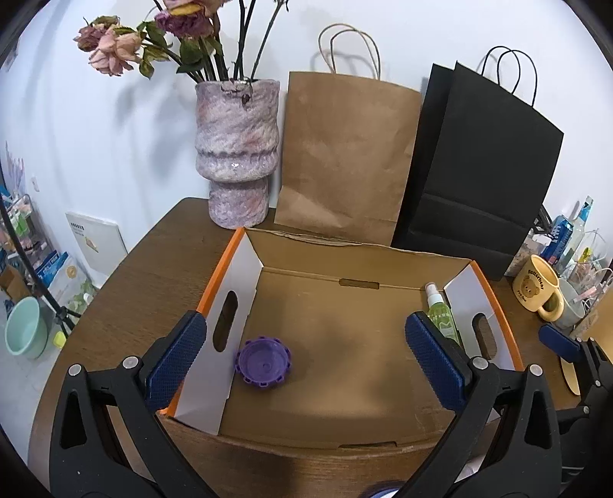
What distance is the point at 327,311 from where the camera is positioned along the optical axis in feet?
0.91

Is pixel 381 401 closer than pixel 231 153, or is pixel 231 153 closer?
pixel 381 401

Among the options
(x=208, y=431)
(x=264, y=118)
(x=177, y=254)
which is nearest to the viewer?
(x=208, y=431)

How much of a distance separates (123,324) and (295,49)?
1.538ft

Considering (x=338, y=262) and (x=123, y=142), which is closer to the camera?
(x=338, y=262)

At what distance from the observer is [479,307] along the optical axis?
23.8cm

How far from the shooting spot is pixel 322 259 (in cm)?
30.1

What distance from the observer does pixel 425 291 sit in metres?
0.32

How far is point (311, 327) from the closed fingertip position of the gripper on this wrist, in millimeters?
141

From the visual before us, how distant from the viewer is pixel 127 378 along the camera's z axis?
0.162 feet

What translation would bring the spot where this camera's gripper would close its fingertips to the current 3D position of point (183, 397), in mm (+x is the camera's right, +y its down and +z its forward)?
(-86, 75, -6)

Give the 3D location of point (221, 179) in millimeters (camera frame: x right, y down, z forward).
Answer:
(-117, -89, 310)

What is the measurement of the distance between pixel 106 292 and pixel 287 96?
40.8 cm

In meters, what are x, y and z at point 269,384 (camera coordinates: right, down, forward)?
(-0.032, 0.130, 0.187)

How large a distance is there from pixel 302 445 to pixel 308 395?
5.3cm

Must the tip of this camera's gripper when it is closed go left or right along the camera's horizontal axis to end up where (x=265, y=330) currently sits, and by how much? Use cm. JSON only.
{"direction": "left", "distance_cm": 4.3}

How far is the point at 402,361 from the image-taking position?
22.8cm

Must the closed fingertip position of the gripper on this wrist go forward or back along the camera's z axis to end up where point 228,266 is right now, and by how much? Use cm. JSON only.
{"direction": "forward", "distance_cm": 10.0}

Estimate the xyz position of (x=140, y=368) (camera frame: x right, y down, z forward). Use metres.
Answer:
(-0.055, 0.042, 0.057)

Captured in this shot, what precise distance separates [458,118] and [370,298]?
10.73 inches

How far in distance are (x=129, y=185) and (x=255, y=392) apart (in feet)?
1.96

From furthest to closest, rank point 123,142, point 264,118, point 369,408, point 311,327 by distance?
point 123,142 > point 264,118 > point 311,327 > point 369,408

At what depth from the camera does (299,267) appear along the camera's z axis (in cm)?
31.2

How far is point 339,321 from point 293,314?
0.180 feet

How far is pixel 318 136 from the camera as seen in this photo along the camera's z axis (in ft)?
1.08

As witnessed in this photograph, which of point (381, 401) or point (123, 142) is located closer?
point (381, 401)

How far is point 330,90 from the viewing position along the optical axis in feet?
0.95
